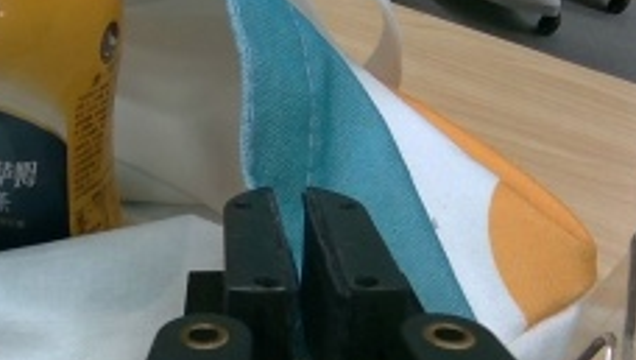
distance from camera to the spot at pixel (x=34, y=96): 0.138m
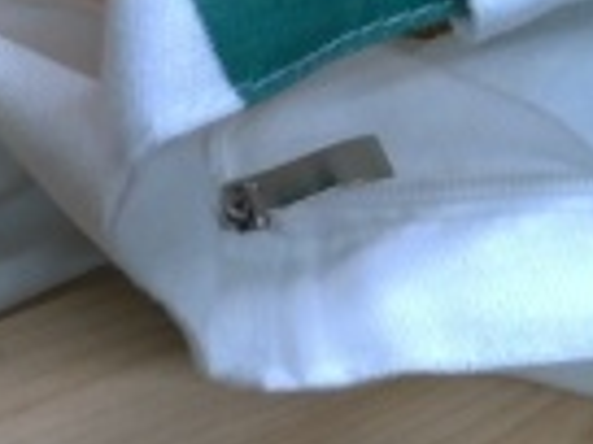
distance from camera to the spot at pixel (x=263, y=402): 0.210m
